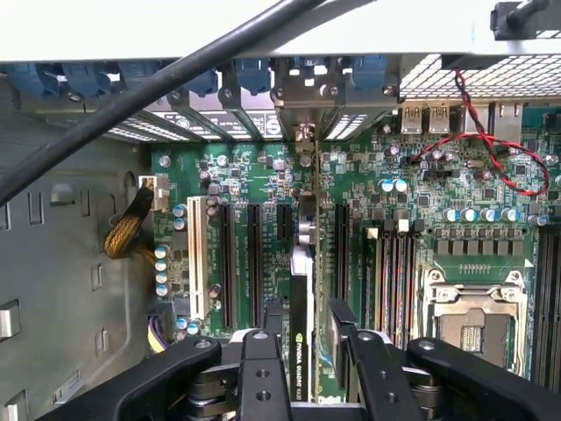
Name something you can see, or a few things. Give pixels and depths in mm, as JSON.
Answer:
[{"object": "gpu", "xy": [300, 290], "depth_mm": 172}, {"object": "green motherboard", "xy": [255, 175], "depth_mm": 243}]

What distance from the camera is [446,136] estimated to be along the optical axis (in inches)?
9.16

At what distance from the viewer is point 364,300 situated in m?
0.248

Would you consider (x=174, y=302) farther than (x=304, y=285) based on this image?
Yes

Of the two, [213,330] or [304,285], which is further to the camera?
[213,330]

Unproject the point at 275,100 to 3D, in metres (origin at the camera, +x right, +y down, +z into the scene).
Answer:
(-0.002, -0.044, 0.132)

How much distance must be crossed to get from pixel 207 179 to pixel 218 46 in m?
0.158

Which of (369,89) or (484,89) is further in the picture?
(484,89)

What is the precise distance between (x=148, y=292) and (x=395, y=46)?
23.3 centimetres

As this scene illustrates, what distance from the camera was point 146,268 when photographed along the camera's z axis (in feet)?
0.826

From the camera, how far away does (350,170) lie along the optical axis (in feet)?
0.789

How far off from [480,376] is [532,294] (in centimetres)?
20.8

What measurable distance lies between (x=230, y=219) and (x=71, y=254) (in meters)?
0.101

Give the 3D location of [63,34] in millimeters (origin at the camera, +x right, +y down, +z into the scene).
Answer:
(-58, -48, 91)

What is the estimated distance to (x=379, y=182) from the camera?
0.781ft

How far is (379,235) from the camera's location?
0.231 m

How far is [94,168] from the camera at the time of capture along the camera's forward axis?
0.189 meters

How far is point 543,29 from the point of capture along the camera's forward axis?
8.9 centimetres
